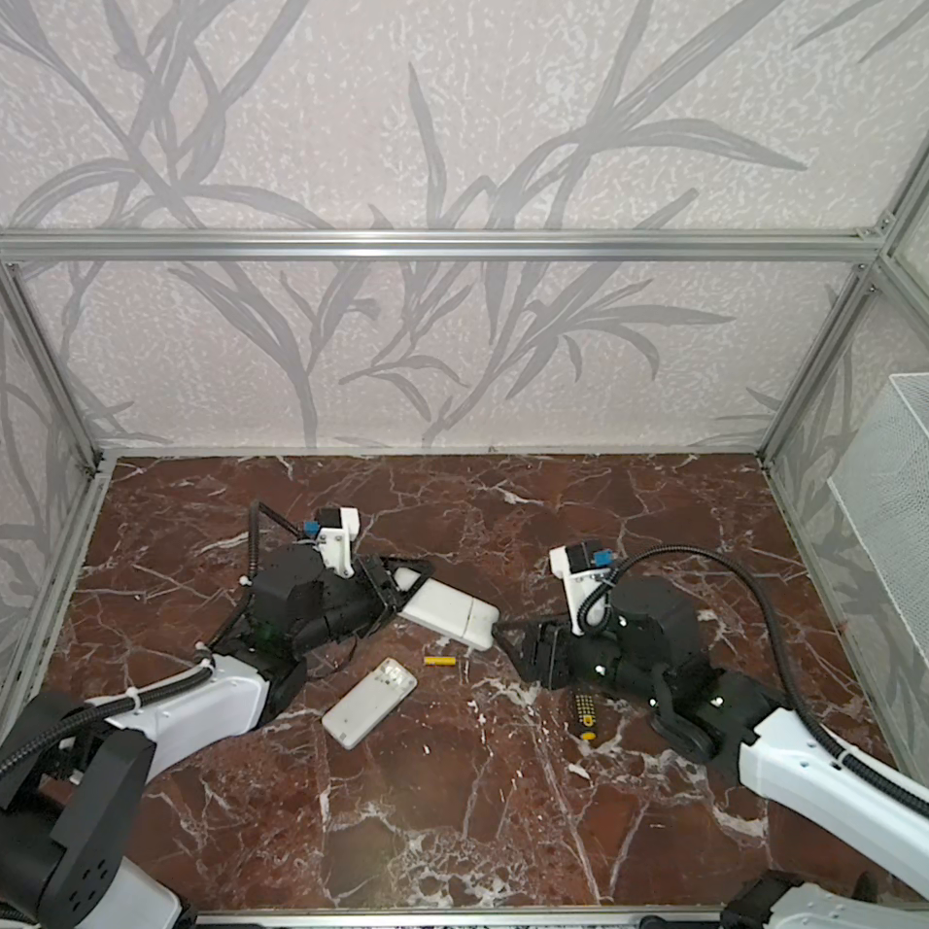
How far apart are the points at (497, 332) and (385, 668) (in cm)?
54.1
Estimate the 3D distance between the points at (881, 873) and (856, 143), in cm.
85.2
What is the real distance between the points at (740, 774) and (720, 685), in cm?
7.2
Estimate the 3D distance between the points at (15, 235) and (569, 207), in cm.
74.8
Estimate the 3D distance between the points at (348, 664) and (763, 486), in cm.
82.9
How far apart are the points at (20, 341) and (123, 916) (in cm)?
83.3
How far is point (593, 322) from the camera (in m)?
1.10
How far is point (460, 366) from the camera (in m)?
1.17
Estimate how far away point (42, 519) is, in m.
1.16
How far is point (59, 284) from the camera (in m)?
1.03
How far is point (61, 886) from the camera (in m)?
0.44
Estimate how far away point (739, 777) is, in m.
0.58
